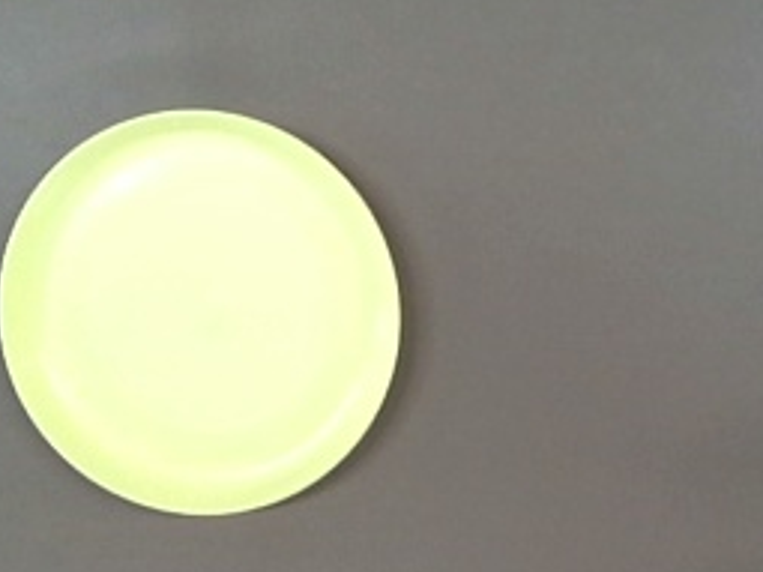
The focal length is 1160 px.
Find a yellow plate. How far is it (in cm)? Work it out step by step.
Pixel: (195, 274)
Edge pixels: (55, 169), (343, 457)
Apparent size = √((343 − 55)² + (457 − 169)²) = 407 px
Physical size ≈ 18.6 cm
Depth = focal length × physical size ÷ apparent size = 1160 × 18.6 ÷ 407 = 53.0 cm
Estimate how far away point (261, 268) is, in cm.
54.0
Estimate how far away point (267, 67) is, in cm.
52.7
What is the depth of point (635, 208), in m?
0.534
